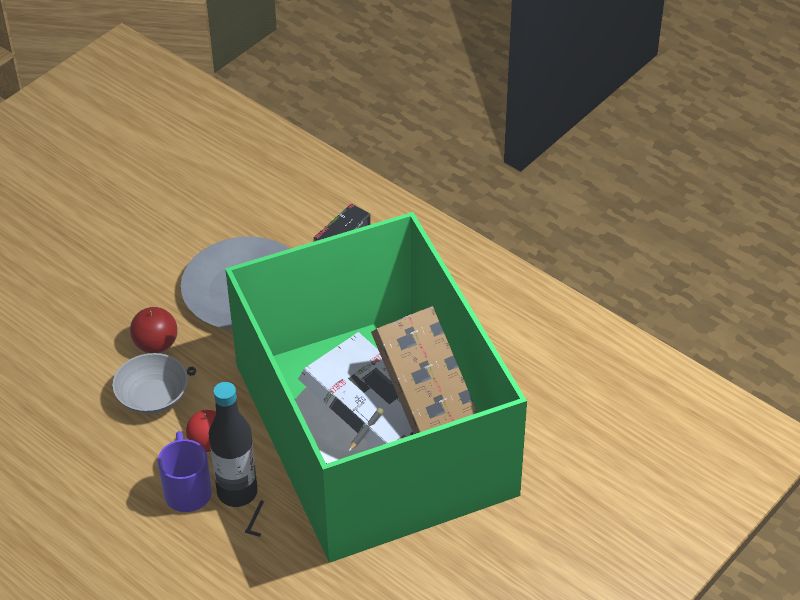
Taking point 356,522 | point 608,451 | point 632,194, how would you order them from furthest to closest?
1. point 632,194
2. point 608,451
3. point 356,522

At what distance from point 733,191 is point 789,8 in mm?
718

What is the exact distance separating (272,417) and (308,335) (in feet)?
0.70

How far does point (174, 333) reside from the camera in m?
2.76

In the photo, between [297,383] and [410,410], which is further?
[297,383]

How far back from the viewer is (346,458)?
236.8 centimetres

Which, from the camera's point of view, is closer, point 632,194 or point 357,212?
point 357,212

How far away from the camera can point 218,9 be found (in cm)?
432.5

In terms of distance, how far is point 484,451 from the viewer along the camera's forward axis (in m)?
2.48

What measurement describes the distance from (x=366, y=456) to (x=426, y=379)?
0.21 meters

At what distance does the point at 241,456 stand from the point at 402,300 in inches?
17.26

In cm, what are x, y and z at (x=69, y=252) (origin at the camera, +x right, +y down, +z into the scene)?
(-54.7, -7.9, 293.6)

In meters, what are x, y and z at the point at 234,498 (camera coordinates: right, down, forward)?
(-0.240, 0.288, 2.570)

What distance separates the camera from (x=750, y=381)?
12.327ft

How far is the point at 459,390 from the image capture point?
2558 mm

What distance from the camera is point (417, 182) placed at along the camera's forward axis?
13.696 feet

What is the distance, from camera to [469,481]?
251.6cm
